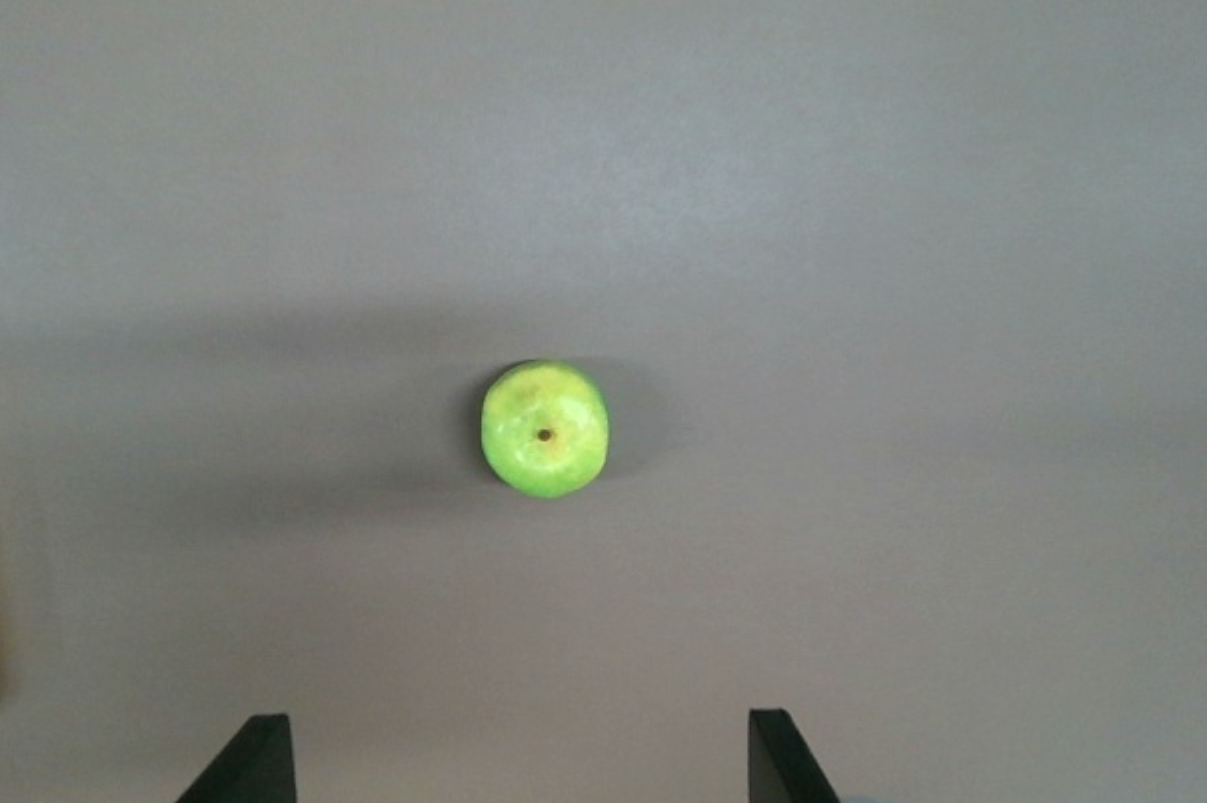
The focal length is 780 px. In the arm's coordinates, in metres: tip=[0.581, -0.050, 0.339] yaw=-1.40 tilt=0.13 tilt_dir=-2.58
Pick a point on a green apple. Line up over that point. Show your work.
Green apple: at (542, 410)
Where the gripper would land: (522, 435)
Offset right in the picture ~ 0.013 m
Offset up in the picture ~ 0.014 m
Picture right, in the arm's axes = (cos(yaw), sin(yaw)) = (cos(-1.40), sin(-1.40)) = (0.170, -0.985)
Picture up, in the arm's axes = (-sin(yaw), cos(yaw)) = (0.985, 0.170)
Move = offset right * picture right + offset up * picture up = 0.013 * (0.170, -0.985) + 0.014 * (0.985, 0.170) = (0.016, -0.010) m
New position = tip + move = (0.581, -0.050) + (0.016, -0.010) = (0.597, -0.060) m
Length of the move = sqrt(0.016**2 + (-0.010)**2) = 0.019 m
Lined up before moving (within 0.02 m)? 0.019 < 0.02, so yes
